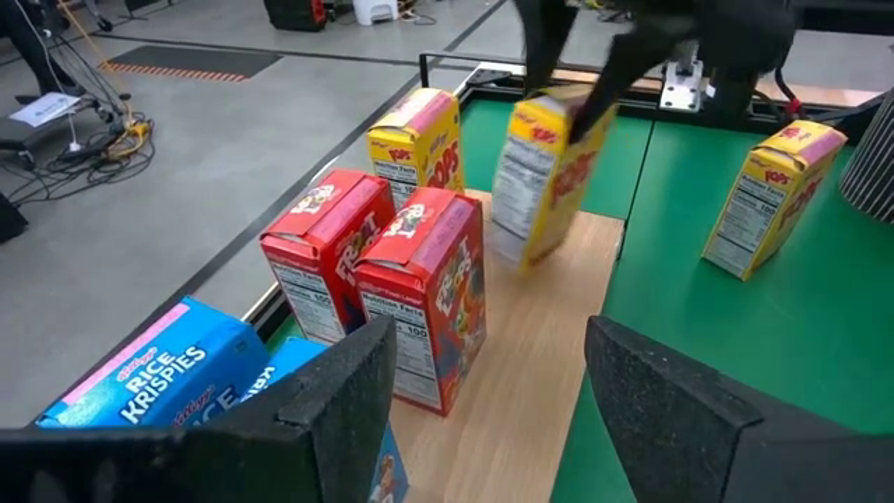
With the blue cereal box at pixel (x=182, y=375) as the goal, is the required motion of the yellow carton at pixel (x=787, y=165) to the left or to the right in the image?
left
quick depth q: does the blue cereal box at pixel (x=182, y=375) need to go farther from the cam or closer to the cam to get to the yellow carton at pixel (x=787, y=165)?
farther
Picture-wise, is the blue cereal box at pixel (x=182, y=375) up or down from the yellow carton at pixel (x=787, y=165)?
down
